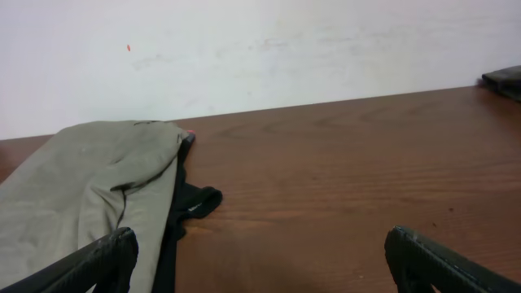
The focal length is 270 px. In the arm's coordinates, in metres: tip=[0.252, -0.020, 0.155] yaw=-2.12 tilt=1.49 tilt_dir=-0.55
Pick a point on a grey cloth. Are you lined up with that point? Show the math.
Grey cloth: pixel (91, 186)
Going straight down, the gripper lands: below the image
Offset right in the image ≈ -0.201 m
Offset up in the image ≈ 0.169 m
Image right, in the arm's axes = (cos(yaw), sin(yaw)) = (cos(-2.12), sin(-2.12)) = (-0.522, -0.853)
Image up, in the arm's axes = (-sin(yaw), cos(yaw)) = (0.853, -0.522)
Move = offset right × image right + offset up × image up = -0.201 × (-0.522, -0.853) + 0.169 × (0.853, -0.522) = (0.249, 0.083) m
Goal = tip + move = (0.252, -0.020) + (0.249, 0.083) = (0.501, 0.063) m
Distance to move = √(0.249² + 0.083²) = 0.262 m
Lined up (within 0.02 m)? 0.262 ≥ 0.02, so no
